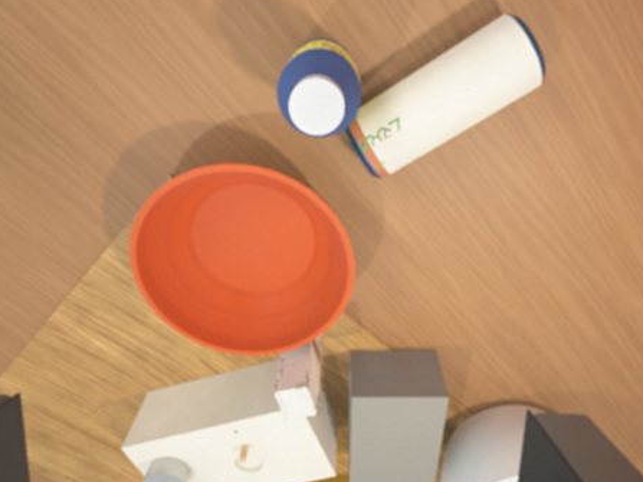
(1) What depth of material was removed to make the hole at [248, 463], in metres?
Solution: About 0.005 metres
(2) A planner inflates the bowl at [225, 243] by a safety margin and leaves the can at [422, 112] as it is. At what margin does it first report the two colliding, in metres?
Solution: About 0.038 metres
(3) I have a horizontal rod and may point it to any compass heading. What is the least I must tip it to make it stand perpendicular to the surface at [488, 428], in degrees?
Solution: About 17 deg
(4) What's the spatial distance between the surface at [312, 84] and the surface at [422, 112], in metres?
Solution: About 0.094 metres
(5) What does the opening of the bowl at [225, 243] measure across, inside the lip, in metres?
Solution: About 0.165 metres
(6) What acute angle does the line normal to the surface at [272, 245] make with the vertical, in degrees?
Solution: About 0 deg
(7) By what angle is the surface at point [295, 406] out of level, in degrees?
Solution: About 0 deg
